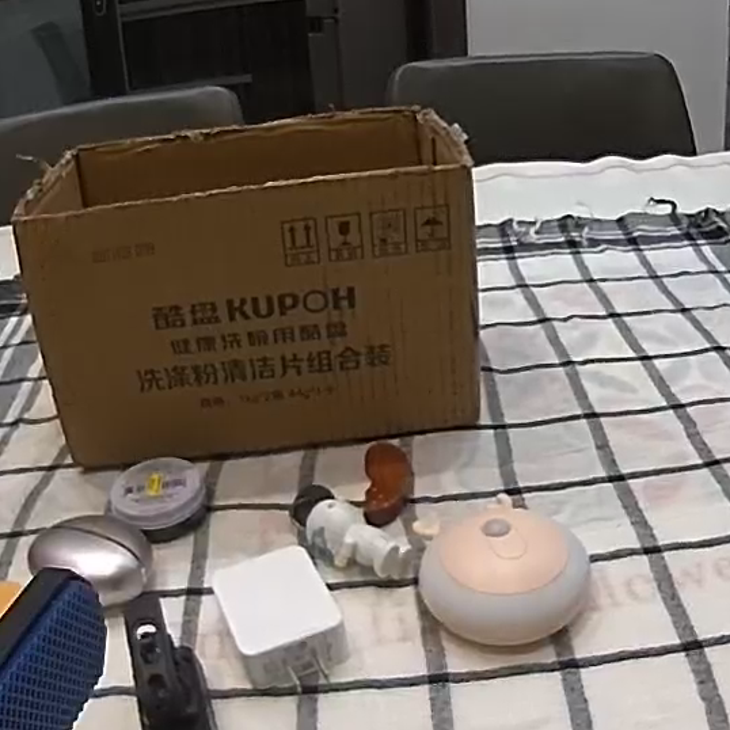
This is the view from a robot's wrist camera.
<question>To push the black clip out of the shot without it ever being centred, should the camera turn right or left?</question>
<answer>right</answer>
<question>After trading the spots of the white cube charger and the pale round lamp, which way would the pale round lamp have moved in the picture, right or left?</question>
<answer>left</answer>
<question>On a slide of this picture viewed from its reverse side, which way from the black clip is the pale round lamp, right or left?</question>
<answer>left</answer>
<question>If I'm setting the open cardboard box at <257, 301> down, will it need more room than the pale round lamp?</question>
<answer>yes</answer>
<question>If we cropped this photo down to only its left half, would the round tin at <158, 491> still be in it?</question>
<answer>yes</answer>
